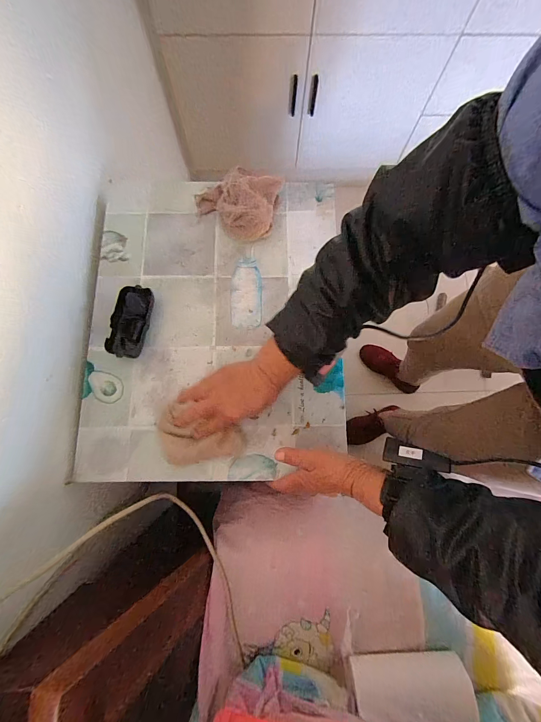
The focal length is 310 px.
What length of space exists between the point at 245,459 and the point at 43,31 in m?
1.257

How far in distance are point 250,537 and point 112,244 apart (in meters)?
0.544

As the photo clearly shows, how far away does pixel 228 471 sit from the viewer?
1.423 ft

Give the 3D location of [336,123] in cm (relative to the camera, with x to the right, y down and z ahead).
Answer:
(23.6, -85.5, 110.6)

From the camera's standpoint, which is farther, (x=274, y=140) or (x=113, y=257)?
(x=274, y=140)

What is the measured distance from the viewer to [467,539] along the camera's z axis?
248mm

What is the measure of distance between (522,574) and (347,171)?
1418mm

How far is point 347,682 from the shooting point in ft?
1.428

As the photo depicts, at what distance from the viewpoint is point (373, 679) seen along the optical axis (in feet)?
1.416

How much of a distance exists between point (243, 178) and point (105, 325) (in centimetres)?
32.8

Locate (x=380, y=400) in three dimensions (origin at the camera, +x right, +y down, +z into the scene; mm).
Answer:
(408, 145, 1138)

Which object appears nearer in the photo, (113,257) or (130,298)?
(130,298)

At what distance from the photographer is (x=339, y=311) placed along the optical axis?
325mm

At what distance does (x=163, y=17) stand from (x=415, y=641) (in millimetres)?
1442

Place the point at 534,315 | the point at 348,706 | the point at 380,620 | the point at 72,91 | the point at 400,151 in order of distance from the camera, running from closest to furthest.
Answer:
1. the point at 534,315
2. the point at 348,706
3. the point at 380,620
4. the point at 72,91
5. the point at 400,151

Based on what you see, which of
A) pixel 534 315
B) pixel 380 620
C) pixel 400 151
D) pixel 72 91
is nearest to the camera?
pixel 534 315

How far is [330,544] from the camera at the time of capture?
50.8cm

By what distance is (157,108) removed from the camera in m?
1.017

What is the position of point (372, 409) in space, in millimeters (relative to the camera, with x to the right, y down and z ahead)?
(373, 176, 1124)

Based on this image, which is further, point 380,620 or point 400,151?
point 400,151

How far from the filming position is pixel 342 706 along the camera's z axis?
0.404 metres

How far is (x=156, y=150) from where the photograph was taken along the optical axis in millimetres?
1140

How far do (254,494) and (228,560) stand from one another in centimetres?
11.2
